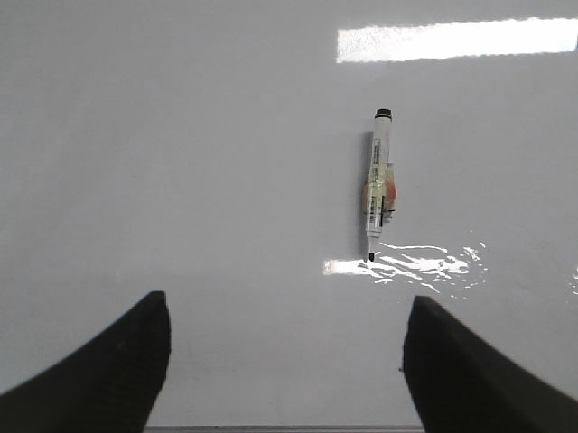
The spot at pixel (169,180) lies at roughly 16.5 inches from the camera.
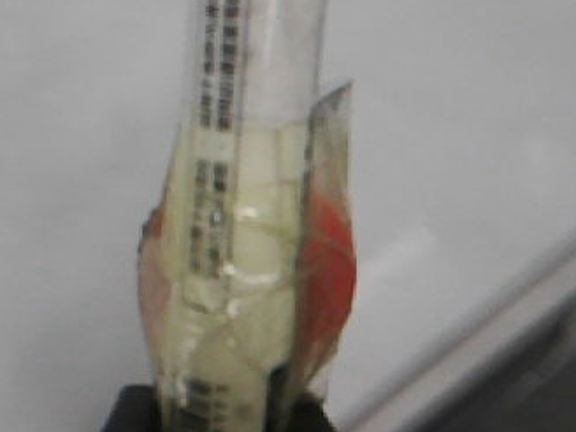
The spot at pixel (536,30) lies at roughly 9.2 inches from the camera.
